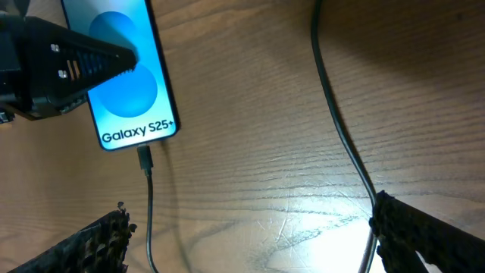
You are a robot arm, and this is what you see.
Compared with the fingertips, the phone located at (132, 102) sits off to the side by 111 mm to the left.
Projected onto the approach axis, the distance from the fingertips to the phone located at (132, 102) comes to 169 mm.
